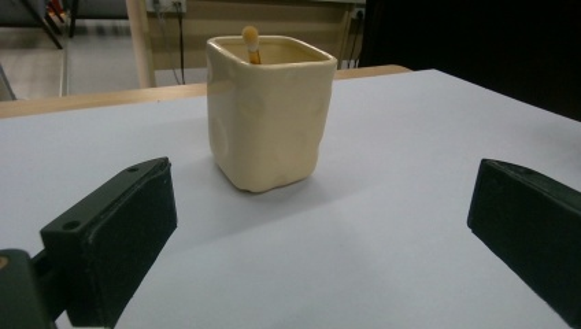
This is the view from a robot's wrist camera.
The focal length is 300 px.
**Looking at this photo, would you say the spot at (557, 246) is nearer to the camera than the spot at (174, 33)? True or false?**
true

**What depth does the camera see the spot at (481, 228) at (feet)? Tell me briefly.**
Depth: 0.3 feet.

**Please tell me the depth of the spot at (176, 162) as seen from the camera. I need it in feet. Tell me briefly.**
Roughly 0.9 feet.

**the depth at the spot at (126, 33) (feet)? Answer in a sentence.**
The camera is 10.7 feet from the spot at (126, 33).

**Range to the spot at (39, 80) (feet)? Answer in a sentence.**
Its depth is about 6.8 feet.

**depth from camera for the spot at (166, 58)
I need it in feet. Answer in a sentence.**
The camera is 4.9 feet from the spot at (166, 58).

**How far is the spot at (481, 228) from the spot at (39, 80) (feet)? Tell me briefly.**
About 9.1 feet.

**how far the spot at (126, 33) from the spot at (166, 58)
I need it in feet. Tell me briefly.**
Just about 7.6 feet.

